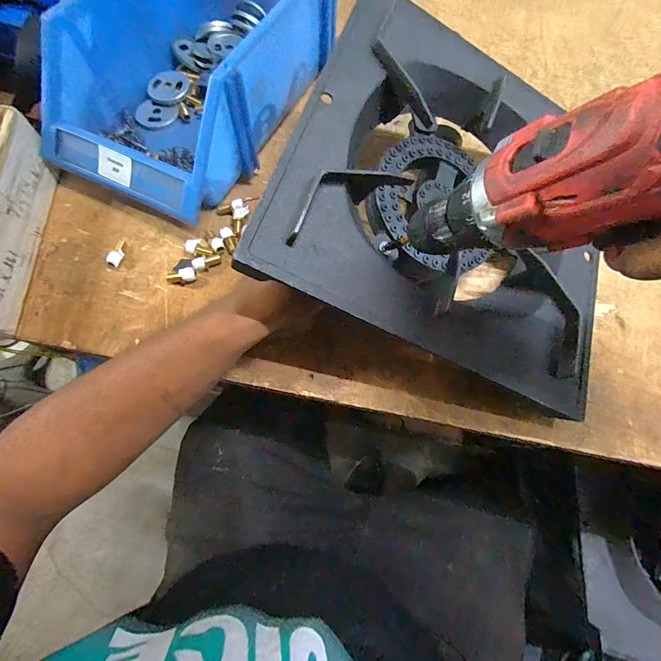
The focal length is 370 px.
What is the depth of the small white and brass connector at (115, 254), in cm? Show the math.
Endpoints: (124, 241), (109, 267)
True span: about 3.0 cm
Apparent span = sqrt((124 - 109)^2 + (267 - 241)^2) = 30 px
Depth = focal length * true span / apparent span = 370 * 3.0 / 30 = 37.0 cm
